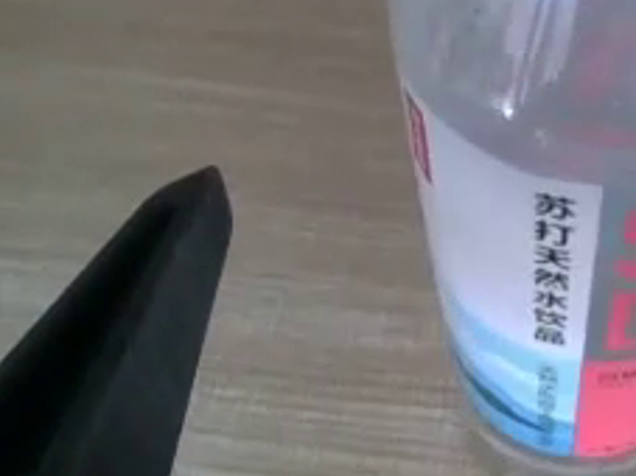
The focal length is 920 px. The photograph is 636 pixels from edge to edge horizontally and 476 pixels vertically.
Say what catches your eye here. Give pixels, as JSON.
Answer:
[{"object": "upright clear bottle", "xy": [603, 301]}]

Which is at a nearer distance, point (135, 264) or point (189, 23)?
point (135, 264)

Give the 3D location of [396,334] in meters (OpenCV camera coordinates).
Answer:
(0.022, 0.027, 0.254)

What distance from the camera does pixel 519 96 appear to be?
97 mm

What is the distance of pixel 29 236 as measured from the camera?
0.30 m

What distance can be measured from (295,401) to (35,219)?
0.10m

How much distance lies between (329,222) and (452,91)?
176mm

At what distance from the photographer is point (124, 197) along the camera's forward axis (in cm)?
29.8

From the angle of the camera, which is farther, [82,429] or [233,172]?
[233,172]

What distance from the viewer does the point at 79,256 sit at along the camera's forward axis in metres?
0.29

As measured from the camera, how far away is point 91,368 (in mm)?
91

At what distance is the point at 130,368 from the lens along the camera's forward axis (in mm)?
92

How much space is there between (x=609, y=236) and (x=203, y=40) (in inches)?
9.66

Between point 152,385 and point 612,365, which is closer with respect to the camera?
point 152,385

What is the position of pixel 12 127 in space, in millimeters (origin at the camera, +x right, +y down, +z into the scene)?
(-97, -36, 323)

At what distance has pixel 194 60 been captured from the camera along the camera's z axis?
32.6 cm

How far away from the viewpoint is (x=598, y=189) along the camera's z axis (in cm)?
9.9

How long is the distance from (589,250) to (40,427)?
0.06 metres
